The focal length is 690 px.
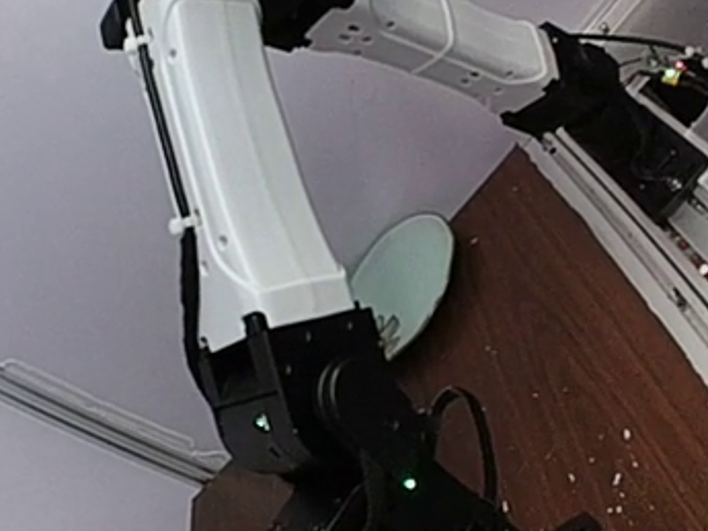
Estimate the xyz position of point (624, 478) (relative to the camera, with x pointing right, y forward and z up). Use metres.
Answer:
(0.187, 0.434, -0.144)

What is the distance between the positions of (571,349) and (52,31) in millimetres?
606

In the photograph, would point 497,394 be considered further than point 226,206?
Yes

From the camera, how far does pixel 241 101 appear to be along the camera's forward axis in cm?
30.6

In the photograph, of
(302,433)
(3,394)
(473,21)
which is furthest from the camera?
(3,394)

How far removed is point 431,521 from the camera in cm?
28.9

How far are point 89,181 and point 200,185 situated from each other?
0.540 m

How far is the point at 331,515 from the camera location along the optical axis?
0.275 m

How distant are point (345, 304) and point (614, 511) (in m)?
0.268

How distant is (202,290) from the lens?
0.300 metres

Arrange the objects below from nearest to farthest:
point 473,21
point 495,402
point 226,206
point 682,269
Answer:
point 226,206
point 473,21
point 682,269
point 495,402

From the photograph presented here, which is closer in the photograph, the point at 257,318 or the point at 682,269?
the point at 257,318

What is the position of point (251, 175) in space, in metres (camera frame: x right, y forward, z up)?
(-0.045, 0.298, 0.040)

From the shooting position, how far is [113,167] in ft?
2.507

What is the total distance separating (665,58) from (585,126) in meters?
0.145

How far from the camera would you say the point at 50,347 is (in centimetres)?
89.9

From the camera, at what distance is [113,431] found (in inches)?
38.22

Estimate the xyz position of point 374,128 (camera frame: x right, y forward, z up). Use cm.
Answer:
(2.4, 77.7, 15.6)

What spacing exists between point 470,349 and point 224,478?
0.472m

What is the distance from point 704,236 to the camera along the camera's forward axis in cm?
47.6

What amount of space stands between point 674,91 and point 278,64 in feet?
1.332

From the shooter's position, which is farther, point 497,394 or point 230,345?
point 497,394

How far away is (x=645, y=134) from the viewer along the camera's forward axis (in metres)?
0.550
